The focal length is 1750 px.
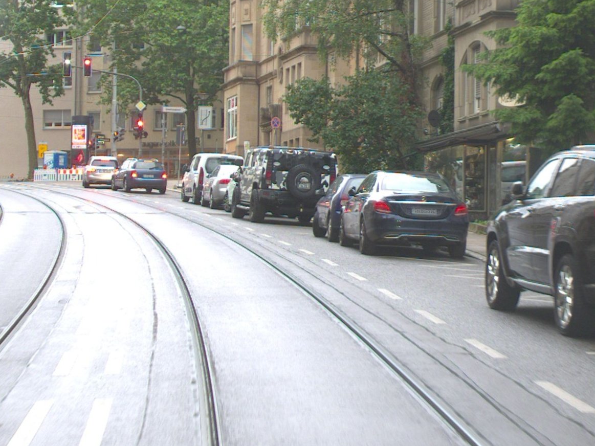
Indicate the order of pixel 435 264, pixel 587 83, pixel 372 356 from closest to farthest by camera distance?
1. pixel 372 356
2. pixel 435 264
3. pixel 587 83

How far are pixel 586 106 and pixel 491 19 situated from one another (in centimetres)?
1309

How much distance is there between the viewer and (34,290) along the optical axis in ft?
70.8

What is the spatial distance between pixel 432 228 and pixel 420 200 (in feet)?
1.73

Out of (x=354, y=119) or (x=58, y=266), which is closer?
(x=58, y=266)

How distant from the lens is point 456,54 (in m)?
56.8

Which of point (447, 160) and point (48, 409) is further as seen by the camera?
point (447, 160)

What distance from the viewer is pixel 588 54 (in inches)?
1420

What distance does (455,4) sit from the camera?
5762cm

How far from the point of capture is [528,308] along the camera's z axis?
61.4ft

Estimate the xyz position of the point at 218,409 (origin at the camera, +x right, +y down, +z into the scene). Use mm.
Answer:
(-500, 1169, 11077)

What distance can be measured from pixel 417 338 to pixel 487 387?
3.47m

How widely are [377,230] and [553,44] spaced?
8.93m

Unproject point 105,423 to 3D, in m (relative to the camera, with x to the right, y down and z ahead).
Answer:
(-1.18, 1.22, 10.78)

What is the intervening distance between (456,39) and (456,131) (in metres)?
3.54

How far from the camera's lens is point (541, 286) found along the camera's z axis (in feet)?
58.3

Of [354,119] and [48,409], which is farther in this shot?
[354,119]

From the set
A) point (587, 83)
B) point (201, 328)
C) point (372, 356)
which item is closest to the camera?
point (372, 356)

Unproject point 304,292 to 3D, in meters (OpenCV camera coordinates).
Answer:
(0.08, 0.82, 20.82)

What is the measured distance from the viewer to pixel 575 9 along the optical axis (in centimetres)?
3790

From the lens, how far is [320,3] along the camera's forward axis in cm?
5161

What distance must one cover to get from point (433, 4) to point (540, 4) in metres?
21.5

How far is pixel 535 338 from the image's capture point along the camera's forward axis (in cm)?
1610
